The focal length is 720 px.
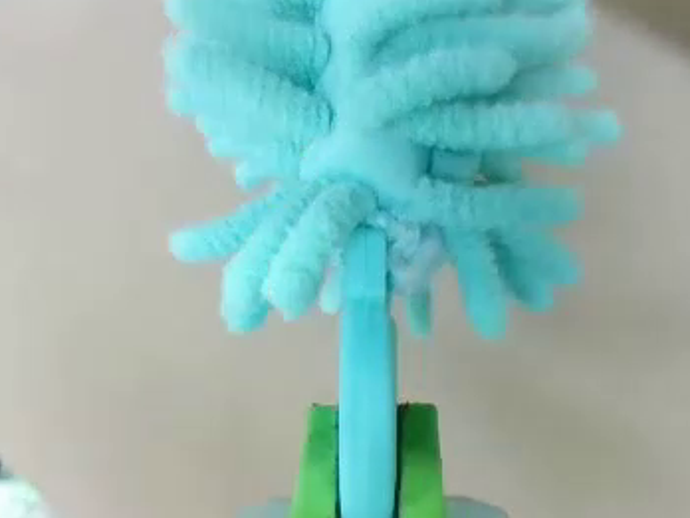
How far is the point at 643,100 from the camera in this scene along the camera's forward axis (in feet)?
1.049

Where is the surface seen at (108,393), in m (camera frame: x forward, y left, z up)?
(0.444, 0.154, -0.087)

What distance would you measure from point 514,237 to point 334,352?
0.858 ft

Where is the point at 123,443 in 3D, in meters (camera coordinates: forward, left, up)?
(0.443, 0.144, -0.120)

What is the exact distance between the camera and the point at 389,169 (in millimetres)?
119

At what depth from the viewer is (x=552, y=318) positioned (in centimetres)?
34.3

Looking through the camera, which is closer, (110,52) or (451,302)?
(451,302)

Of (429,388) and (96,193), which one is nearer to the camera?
(429,388)

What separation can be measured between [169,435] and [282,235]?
0.333 m

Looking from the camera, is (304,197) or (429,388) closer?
(304,197)

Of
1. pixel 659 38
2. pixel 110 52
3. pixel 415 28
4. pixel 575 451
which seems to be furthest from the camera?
pixel 110 52

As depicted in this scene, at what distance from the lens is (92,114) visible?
43.3cm

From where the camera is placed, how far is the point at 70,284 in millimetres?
447

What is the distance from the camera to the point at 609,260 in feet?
1.088

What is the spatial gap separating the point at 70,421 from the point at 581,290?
340mm

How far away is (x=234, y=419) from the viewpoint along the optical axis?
41.2 centimetres

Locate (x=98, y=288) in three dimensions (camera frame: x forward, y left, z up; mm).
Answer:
(440, 157, -19)

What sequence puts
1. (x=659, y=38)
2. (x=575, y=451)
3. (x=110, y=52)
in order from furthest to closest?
(x=110, y=52) → (x=575, y=451) → (x=659, y=38)

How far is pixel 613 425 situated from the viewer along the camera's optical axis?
1.103 ft

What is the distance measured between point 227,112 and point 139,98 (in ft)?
1.035

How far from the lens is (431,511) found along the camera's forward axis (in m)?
0.115

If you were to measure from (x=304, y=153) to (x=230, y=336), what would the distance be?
0.293 metres

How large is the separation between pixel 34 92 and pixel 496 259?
41.1cm
